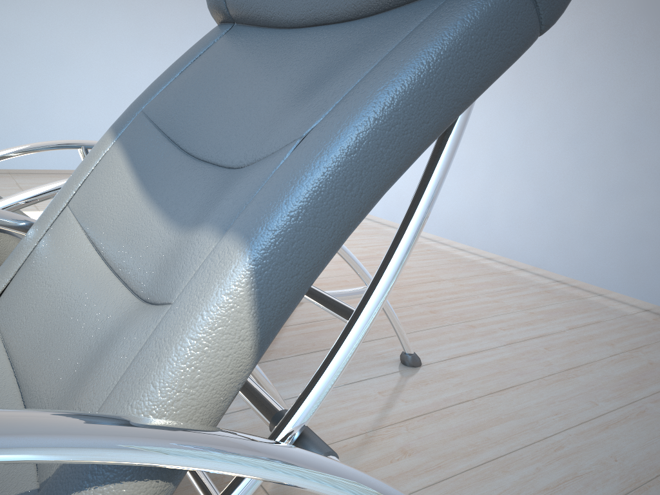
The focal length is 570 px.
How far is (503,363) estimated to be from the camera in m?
2.07

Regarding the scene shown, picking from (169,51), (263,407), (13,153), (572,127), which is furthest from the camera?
(169,51)

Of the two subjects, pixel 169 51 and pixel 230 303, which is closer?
pixel 230 303

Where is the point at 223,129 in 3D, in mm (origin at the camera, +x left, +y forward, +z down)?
(149, 798, -165)

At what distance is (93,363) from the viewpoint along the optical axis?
1.97ft

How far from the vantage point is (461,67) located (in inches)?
20.7

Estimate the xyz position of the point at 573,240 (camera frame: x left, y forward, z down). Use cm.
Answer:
(-134, 314, -4)

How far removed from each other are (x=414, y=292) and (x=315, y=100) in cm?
228

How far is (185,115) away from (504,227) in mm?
2936

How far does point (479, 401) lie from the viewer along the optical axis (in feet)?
5.80

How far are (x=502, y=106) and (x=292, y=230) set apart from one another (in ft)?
10.8

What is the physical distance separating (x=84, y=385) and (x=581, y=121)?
306cm

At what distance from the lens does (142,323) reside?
22.1 inches

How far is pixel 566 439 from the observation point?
5.23 feet

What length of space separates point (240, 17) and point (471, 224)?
295cm

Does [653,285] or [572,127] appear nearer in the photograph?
[653,285]

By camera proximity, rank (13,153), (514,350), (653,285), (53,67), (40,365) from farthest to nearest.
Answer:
(53,67)
(653,285)
(514,350)
(13,153)
(40,365)

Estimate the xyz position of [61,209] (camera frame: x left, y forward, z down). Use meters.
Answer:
(0.44, 0.94, -0.06)

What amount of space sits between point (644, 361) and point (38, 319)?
216cm

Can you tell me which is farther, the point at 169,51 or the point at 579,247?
the point at 169,51

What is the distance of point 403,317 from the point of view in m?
2.45

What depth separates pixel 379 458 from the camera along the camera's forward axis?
1.44 metres

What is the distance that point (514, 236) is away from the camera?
3.47 meters
